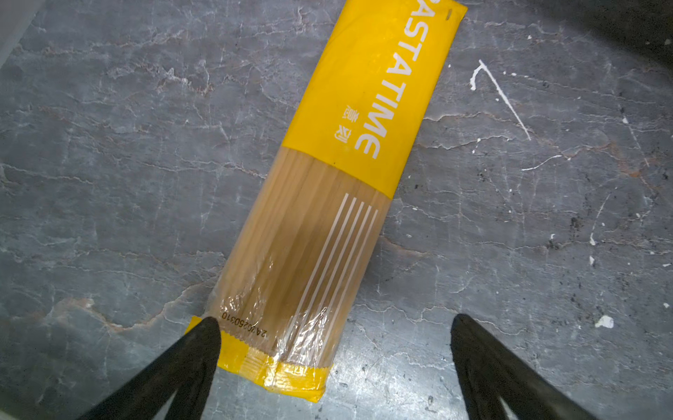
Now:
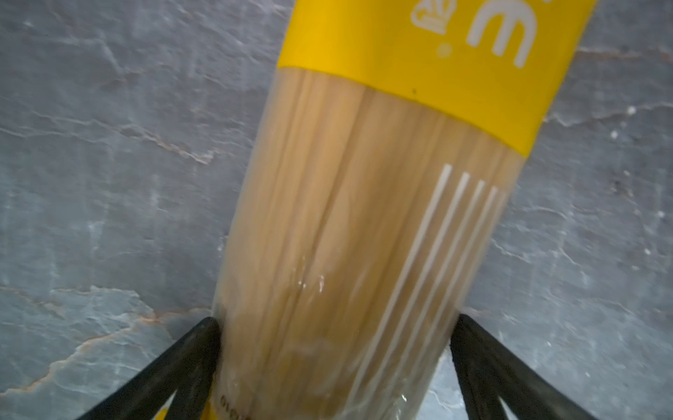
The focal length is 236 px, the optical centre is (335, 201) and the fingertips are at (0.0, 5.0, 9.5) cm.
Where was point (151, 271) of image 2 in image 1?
[232, 239]
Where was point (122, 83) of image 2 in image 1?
[227, 143]
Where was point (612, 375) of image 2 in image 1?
[513, 291]
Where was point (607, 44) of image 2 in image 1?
[459, 112]
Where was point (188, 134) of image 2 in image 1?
[257, 165]
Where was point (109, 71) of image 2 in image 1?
[222, 138]
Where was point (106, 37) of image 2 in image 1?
[222, 124]
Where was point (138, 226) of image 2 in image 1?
[228, 214]
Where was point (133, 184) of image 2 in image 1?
[227, 191]
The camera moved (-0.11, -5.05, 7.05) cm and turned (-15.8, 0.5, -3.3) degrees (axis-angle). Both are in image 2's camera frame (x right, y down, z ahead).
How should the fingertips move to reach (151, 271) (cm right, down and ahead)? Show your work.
Match in image 1: (232, 239)
Lens distortion: small
Corrected for the turn = (232, 239) rotated by (15.8, -0.5, 3.3) degrees = (230, 167)
Shift in y = 167 - 271 = -104 px
Pixels from centre = 167 - 201 = -34 px
Depth = (focal length · move down - pixels from centre · move ahead) / shift = (236 · (-5.05) - (-34) · 7.05) / (-104) = (-1191.8 - (-239.7)) / (-104) = -952.1 / (-104) = 9.2 cm
Right of the camera ≈ -7.2 cm
Down from the camera ≈ 2.5 cm
Offset = (right, down, depth) - fingertips = (-7.2, 2.5, 9.2) - (0.0, 5.0, 9.5) = (-7.2, -2.5, -0.3) cm
Would closing now pinch that exact spot? no
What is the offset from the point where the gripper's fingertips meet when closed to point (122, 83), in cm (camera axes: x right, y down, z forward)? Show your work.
Match in image 1: (227, 143)
Lens distortion: small
Corrected for the turn = (227, 143) rotated by (15.8, -0.5, 3.3) degrees = (217, 59)
Shift in x = 217 - 122 = 95 px
Pixels from centre = 217 - 335 = -118 px
Depth = (focal length · move right - pixels from centre · move ahead) / shift = (236 · (-0.11) - (-118) · 7.05) / 95 = (-25.96 - (-831.9)) / 95 = 805.94 / 95 = 8.5 cm
Right of the camera ≈ -7.7 cm
Down from the camera ≈ -4.0 cm
Offset = (right, down, depth) - fingertips = (-7.7, -4.0, 8.5) - (0.0, 5.0, 9.5) = (-7.7, -9.0, -1.0) cm
Would closing now pinch that exact spot? no
